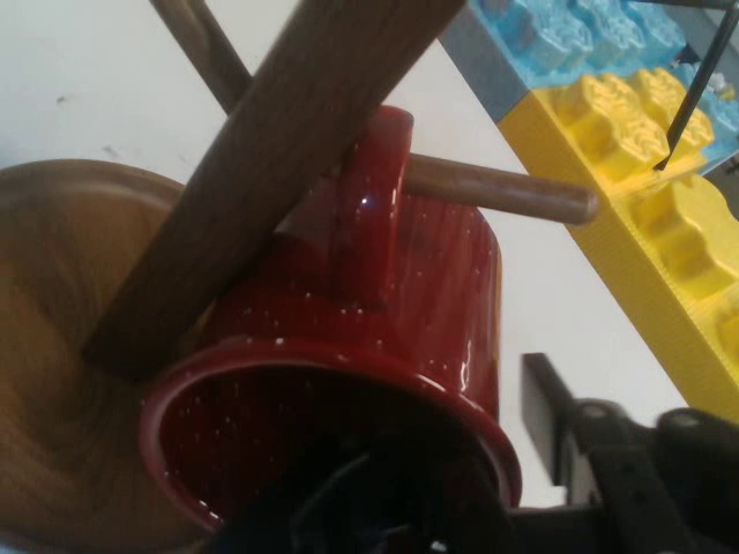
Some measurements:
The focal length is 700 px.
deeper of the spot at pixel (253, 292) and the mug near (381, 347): spot at pixel (253, 292)
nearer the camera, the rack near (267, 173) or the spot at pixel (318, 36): spot at pixel (318, 36)
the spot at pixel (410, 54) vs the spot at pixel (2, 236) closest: spot at pixel (410, 54)
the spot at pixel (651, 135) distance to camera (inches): 30
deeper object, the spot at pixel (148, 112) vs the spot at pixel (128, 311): spot at pixel (148, 112)
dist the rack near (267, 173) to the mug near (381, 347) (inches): 2
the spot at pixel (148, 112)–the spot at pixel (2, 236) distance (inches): 4
